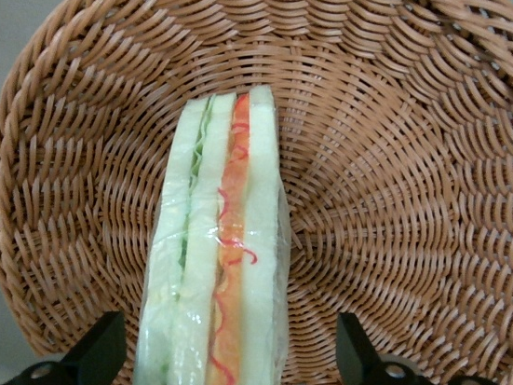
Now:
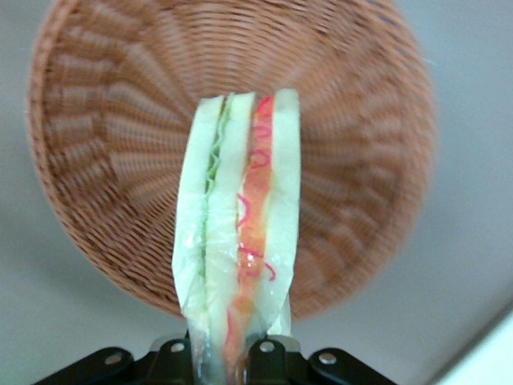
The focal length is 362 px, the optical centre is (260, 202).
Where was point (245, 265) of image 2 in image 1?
moved
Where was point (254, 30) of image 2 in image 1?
[327, 90]
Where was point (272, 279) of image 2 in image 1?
moved
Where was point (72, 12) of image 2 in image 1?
[73, 38]
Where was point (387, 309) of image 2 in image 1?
out of view
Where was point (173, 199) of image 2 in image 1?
hidden
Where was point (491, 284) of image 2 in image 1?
out of view
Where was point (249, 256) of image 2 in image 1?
moved
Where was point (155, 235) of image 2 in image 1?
hidden
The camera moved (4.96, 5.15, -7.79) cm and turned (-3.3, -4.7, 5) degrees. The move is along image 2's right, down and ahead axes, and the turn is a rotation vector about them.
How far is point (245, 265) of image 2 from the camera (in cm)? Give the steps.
Match in image 1: it moved, so can't triangulate
Estimated depth ≈ 13.8 cm
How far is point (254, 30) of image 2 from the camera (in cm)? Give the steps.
Match in image 1: (327, 90)
Lens distortion: small
Without the rotation = (327, 90) rotated by (3.3, 4.7, -5) degrees = (349, 57)
Disparity in x = 349 − 254 = 95 px
Pixels from centre = 349 − 260 = 89 px
Depth = (focal length × move right − pixels from centre × move ahead) / disparity = (362 × 4.96 − 89 × (-7.79)) / 95 = (1795.52 − (-693.31)) / 95 = 2488.83 / 95 = 26.2 cm
